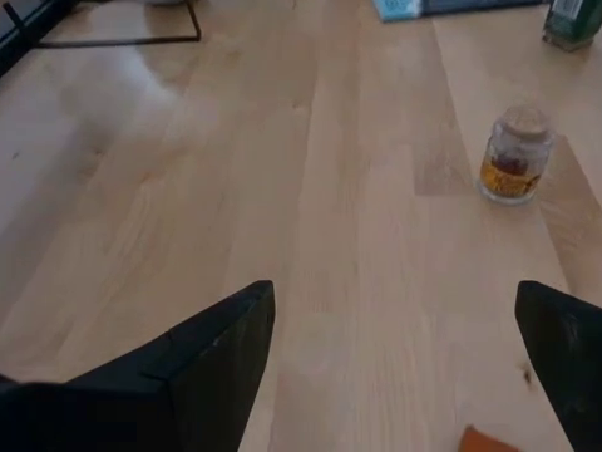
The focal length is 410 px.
Input: Looking at this photo directly, which side of the picture is the small cork-topped jar located at 523,137 on, right or left?
Output: right
Input: If this photo were cut into a left photo and a right photo, which one, right or left, would the green-lidded jar located at 562,25 mostly fit into?
Output: right
Input: With one ping from a sonar on the camera, would it pick up the echo off the green-lidded jar located at 562,25 before the one off the small cork-topped jar located at 523,137?
Output: no
Input: Which vertical line of a 3x3 composition grid lies farther from the small cork-topped jar located at 523,137: right or left?
Output: left
Input: Should the camera swing left or right to bring the green-lidded jar located at 562,25 toward the centre of the view?
Output: right
Input: Would the small cork-topped jar located at 523,137 need a longer hook than the green-lidded jar located at 562,25 to pull it in to the camera?
Output: no
